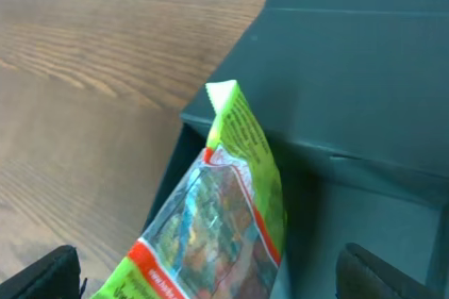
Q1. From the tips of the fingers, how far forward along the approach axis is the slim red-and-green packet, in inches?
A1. 1.9 inches.

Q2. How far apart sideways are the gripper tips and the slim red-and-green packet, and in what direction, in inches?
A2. 0.3 inches left.

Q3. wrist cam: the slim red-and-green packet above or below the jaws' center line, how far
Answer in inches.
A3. 2.2 inches down.

